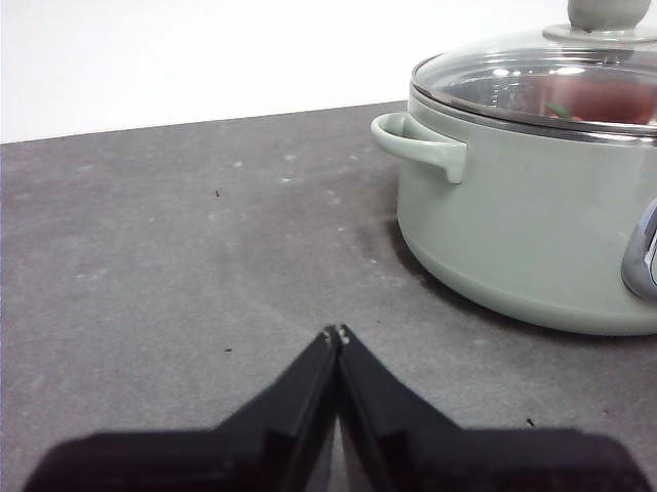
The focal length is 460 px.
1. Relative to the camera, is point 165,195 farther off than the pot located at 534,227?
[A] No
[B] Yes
[B]
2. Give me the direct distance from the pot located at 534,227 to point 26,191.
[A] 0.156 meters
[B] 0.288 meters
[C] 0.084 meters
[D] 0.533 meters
[D]
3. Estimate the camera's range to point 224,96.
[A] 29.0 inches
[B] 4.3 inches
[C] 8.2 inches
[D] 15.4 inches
[A]
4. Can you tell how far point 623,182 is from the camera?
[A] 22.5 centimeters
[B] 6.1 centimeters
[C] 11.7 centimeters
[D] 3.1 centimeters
[A]
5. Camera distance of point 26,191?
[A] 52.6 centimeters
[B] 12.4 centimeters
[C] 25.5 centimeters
[A]
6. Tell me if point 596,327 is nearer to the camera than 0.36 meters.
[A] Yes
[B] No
[A]
